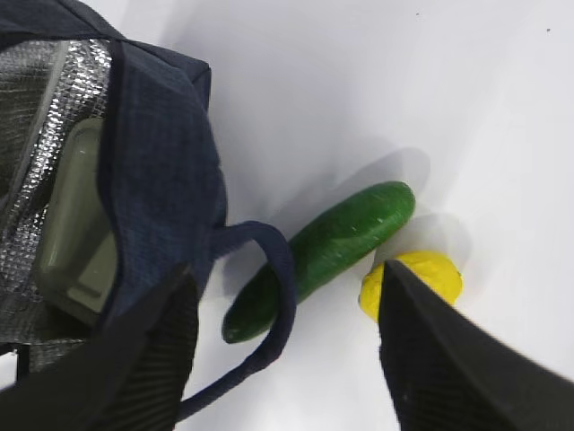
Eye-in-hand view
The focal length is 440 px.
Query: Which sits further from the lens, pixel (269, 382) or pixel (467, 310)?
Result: pixel (269, 382)
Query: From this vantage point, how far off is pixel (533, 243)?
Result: 29cm
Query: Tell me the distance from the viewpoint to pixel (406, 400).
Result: 10cm
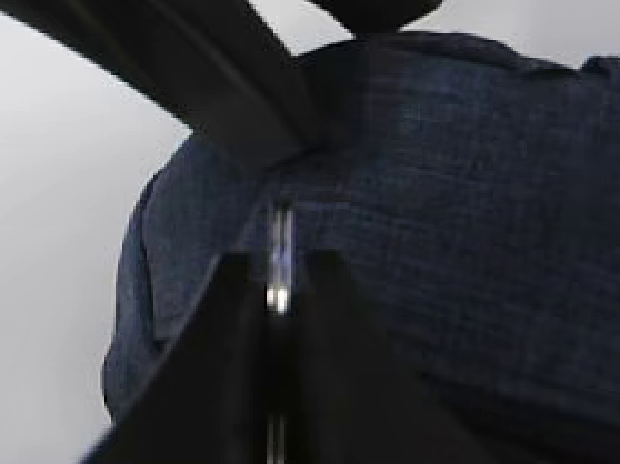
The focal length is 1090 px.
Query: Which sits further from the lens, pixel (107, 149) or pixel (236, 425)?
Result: pixel (107, 149)
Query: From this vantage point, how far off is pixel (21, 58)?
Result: 39cm
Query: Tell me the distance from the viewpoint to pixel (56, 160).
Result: 39cm
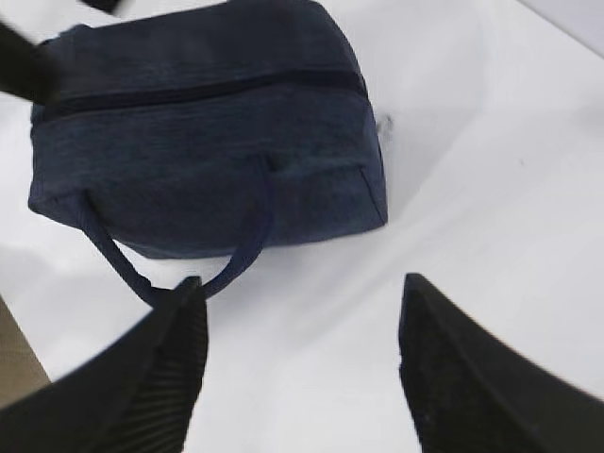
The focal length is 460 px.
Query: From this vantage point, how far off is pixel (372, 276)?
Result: 41cm
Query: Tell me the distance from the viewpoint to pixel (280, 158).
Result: 25cm
